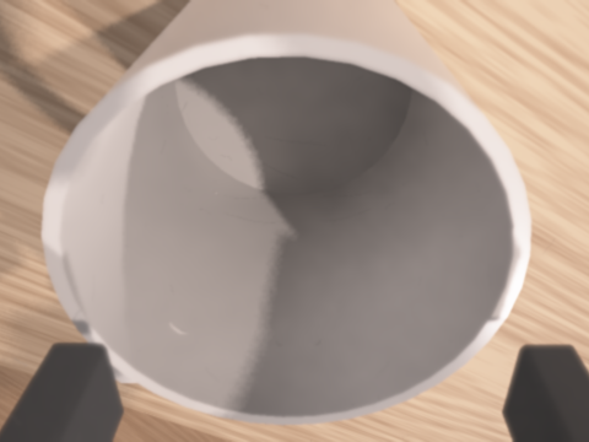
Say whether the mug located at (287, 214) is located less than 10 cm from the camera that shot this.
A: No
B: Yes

A

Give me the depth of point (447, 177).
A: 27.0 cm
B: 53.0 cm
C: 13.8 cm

C

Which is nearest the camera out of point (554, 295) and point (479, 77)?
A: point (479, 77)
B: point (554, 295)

A

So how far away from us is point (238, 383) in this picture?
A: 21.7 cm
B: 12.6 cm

B

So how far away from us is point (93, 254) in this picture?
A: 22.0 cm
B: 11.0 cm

B

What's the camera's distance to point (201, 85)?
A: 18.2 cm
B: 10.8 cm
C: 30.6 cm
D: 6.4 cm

A

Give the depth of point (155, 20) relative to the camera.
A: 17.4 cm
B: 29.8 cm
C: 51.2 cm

A

